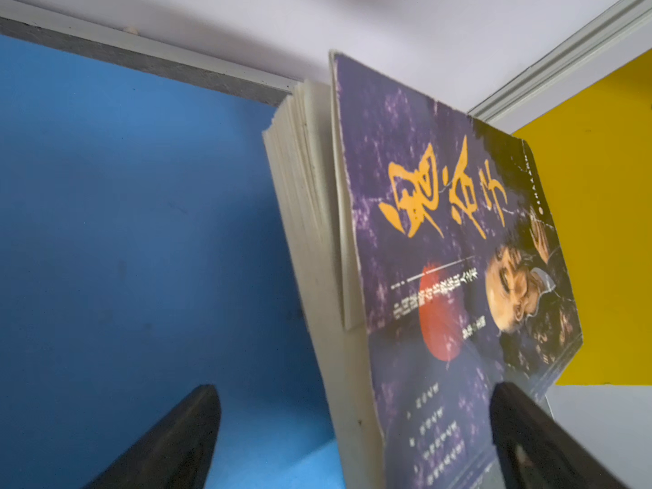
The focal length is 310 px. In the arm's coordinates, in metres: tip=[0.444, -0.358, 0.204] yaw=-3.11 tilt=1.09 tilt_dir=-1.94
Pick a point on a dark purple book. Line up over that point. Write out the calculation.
Dark purple book: at (450, 243)
Going straight down, the gripper lands at: (345, 405)
Error right in the image ≈ 0.041 m
Error up in the image ≈ 0.056 m
Image right, in the arm's axes = (cos(yaw), sin(yaw)) = (cos(-3.11), sin(-3.11)) = (-1.000, -0.032)
Image up, in the arm's axes = (-sin(yaw), cos(yaw)) = (0.032, -1.000)
Move = error right · image right + error up · image up = 0.041 · (-1.000, -0.032) + 0.056 · (0.032, -1.000) = (-0.039, -0.057) m
New position = tip + move = (0.444, -0.358) + (-0.039, -0.057) = (0.405, -0.415) m
Distance to move = √((-0.039)² + (-0.057)²) = 0.069 m
Lined up to begin with (within 0.02 m)? 0.069 ≥ 0.02, so no
